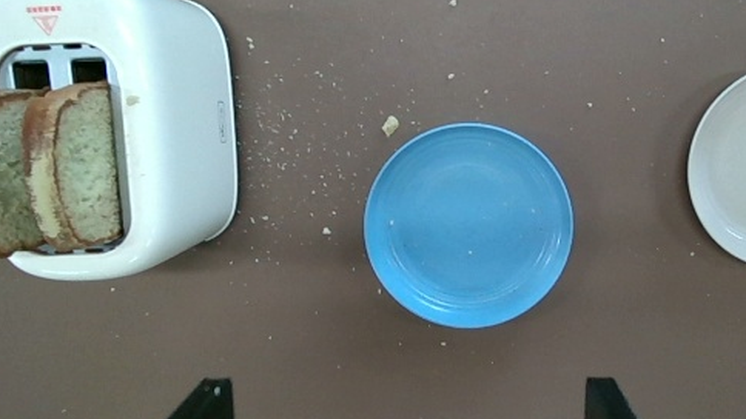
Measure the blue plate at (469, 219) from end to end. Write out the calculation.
Real span ≈ 19.7 cm
Opposite edges: (366, 225), (572, 225)
Span in pixels = 572 − 366 = 206 px
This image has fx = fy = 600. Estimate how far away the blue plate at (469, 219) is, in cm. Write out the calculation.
Depth = focal length × real span / span in pixels = 600 × 19.7 / 206 = 57.4 cm
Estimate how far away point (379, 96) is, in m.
0.577
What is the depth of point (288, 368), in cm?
60.8
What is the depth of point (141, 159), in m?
0.423
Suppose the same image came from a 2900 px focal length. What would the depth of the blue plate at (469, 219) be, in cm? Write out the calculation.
Depth = focal length × real span / span in pixels = 2900 × 19.7 / 206 = 277.3 cm
